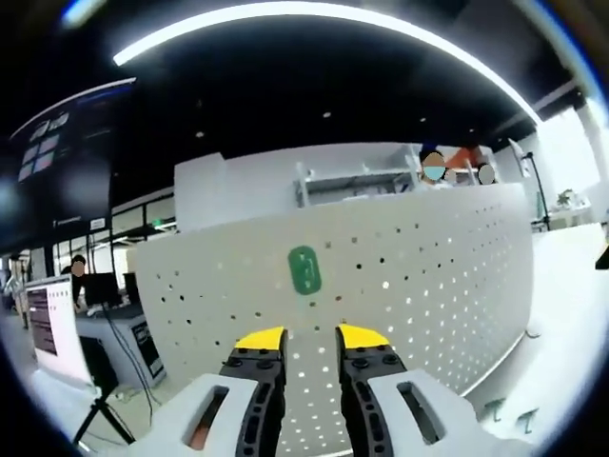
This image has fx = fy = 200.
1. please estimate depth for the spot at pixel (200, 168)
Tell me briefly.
From the lens, the spot at pixel (200, 168) is about 251.8 centimetres away.
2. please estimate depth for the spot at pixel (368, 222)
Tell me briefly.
From the lens, the spot at pixel (368, 222) is about 19.3 centimetres away.
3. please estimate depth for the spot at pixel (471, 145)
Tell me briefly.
From the lens, the spot at pixel (471, 145) is about 317.8 centimetres away.
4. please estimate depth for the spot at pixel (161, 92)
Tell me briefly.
From the lens, the spot at pixel (161, 92) is about 123.2 centimetres away.
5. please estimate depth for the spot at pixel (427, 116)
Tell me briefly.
From the lens, the spot at pixel (427, 116) is about 236.3 centimetres away.
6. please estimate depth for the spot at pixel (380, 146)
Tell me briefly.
From the lens, the spot at pixel (380, 146) is about 306.3 centimetres away.
